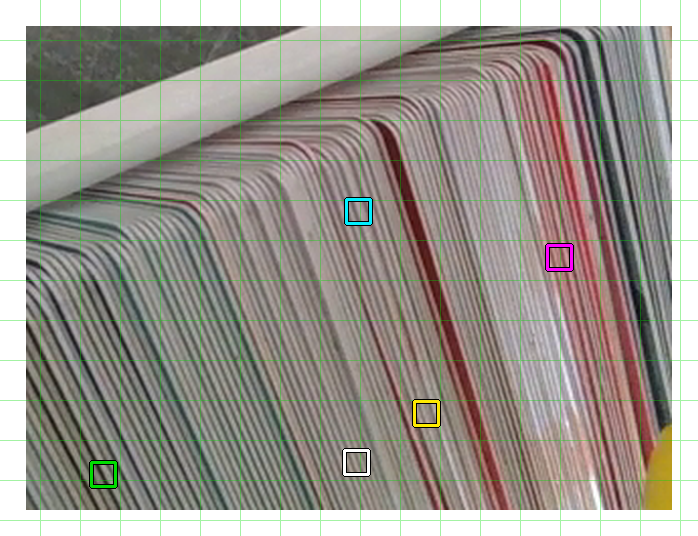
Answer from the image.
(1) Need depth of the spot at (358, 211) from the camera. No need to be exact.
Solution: Depth: 9 cm.
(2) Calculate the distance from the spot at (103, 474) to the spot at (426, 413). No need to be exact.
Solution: Around 4 cm.
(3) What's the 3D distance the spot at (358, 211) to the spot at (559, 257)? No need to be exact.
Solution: Straight line: 3 cm.
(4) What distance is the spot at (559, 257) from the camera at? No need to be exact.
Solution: 11 cm or so.
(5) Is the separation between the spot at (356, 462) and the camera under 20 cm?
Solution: Yes.
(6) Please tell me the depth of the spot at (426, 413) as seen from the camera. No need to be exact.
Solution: Looks like 10 cm.
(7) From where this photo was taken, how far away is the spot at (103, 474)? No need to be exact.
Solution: Estimated at 8 cm.
